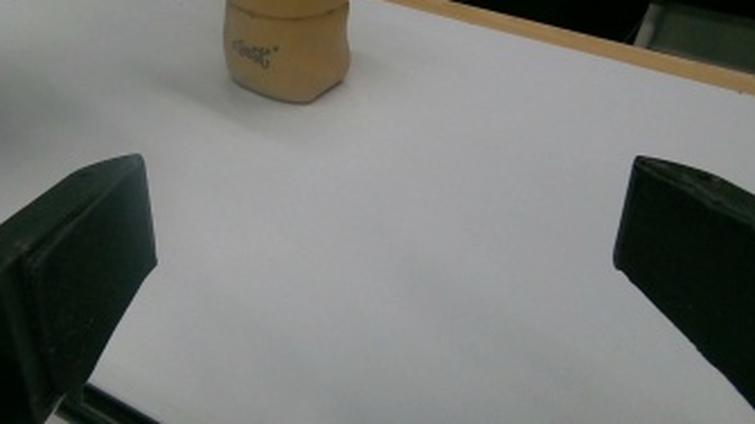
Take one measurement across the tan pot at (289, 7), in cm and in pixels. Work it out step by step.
Physical size ~ 7.7 cm
Edges: (224, 27), (345, 27)
Apparent size = 345 - 224 = 121 px
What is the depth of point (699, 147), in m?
0.28
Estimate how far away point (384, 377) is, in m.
0.17
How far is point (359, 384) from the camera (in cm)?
16.7
